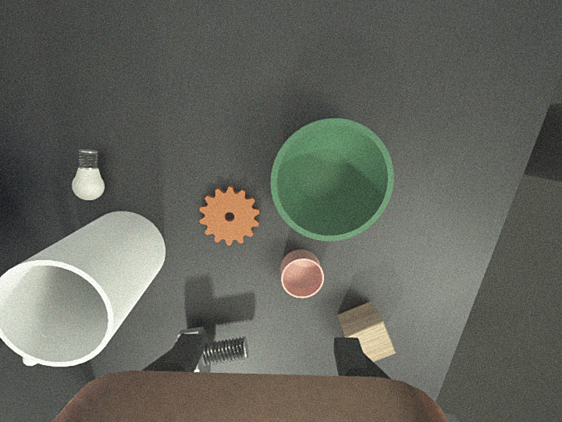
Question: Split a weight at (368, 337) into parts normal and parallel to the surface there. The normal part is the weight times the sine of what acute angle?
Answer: 90 deg.

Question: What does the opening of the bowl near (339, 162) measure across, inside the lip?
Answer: 3 inches.

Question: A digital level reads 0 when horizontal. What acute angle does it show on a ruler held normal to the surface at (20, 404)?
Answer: 0 deg.

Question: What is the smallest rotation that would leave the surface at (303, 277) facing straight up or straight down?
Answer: 0 deg.

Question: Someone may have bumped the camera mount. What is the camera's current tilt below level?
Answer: 75 deg.

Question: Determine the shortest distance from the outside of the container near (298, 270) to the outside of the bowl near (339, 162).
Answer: 1 inch.

